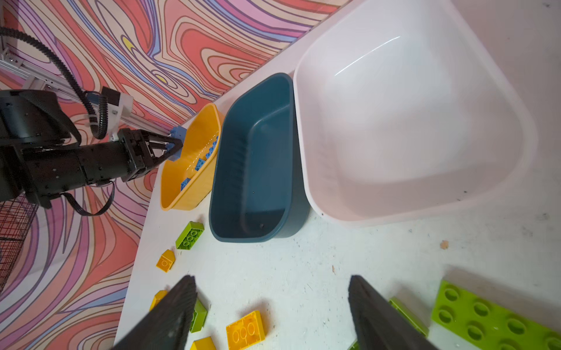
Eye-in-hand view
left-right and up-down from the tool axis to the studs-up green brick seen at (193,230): left by 15.8 centimetres and down by 20.4 centimetres
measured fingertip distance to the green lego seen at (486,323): 16.8 centimetres
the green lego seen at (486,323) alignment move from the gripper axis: right by 15.5 centimetres and down by 6.3 centimetres
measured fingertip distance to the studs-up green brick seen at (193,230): 37.2 centimetres
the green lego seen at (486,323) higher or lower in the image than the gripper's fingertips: lower
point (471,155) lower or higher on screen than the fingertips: higher
